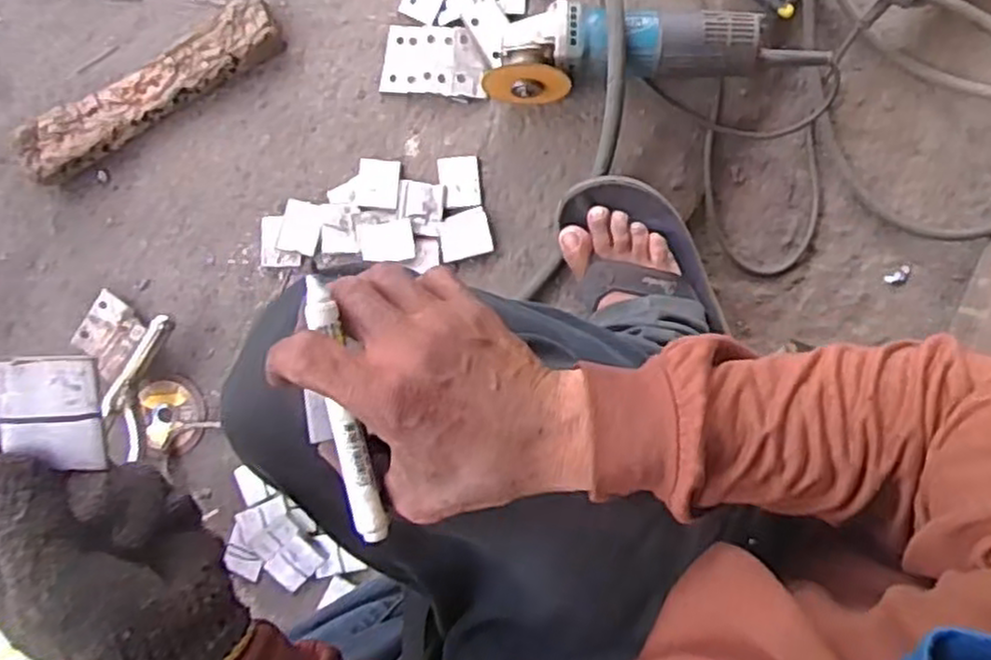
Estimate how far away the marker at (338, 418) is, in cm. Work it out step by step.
Opposite edges: (311, 274), (376, 543)
True size across the line of sight ≈ 12.7 cm
Apparent size = √((376 − 311)² + (543 − 274)²) = 277 px
Focal length ≈ 740 px
Depth = focal length × true size ÷ apparent size = 740 × 12.7 ÷ 277 = 33.9 cm
